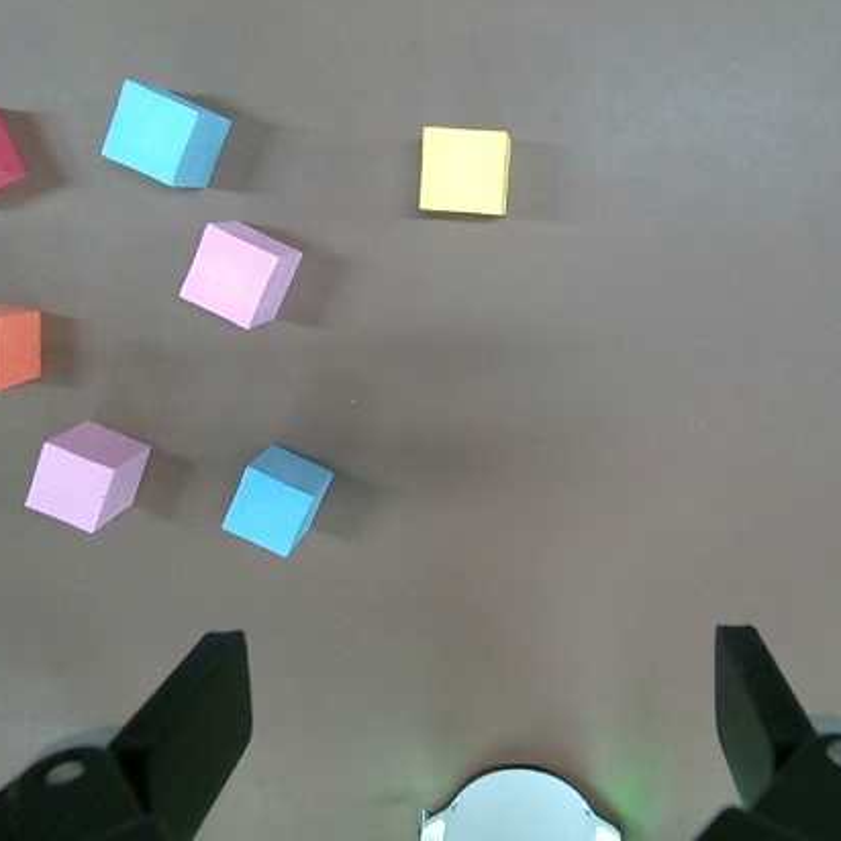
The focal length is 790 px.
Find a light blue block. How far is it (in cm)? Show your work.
Position in the image: (166, 137)
Edge pixels: (149, 175), (180, 98)
Span in the image = sqrt((180 - 149)**2 + (175 - 98)**2) = 83 px
True span ~ 6.3 cm
Distance = focal length * true span / span in the image = 790 * 6.3 / 83 = 60.0 cm
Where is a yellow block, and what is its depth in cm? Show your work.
Position in the image: (464, 162)
Edge pixels: (423, 168), (506, 174)
Span in the image = sqrt((506 - 423)**2 + (174 - 168)**2) = 83 px
True span ~ 6.2 cm
Distance = focal length * true span / span in the image = 790 * 6.2 / 83 = 59.0 cm
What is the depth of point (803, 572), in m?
0.693
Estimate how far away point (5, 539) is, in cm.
71.6
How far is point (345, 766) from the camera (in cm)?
74.7
